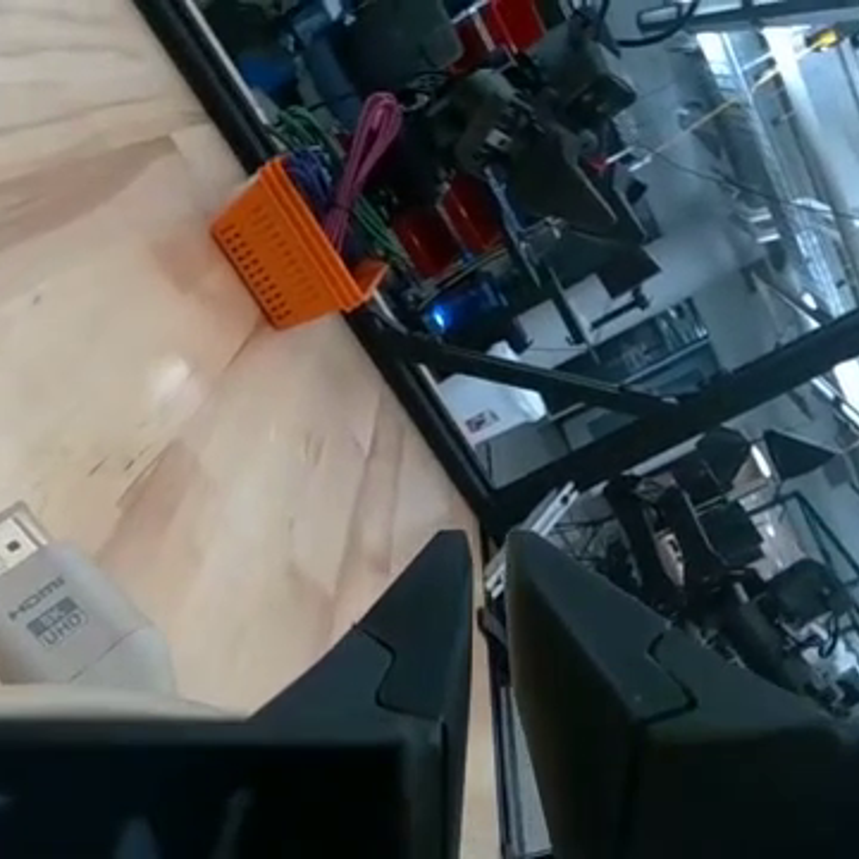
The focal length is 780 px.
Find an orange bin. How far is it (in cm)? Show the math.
Pixel: (268, 235)
Edges: (237, 199), (342, 310)
Span in the image = √((342 − 237)² + (310 − 199)²) = 153 px
True span ≈ 10.3 cm
Distance from the camera = focal length × true span ÷ span in the image = 780 × 10.3 ÷ 153 = 52.5 cm
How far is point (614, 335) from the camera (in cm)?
408.5
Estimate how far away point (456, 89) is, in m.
0.563
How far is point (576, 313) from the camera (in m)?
3.972
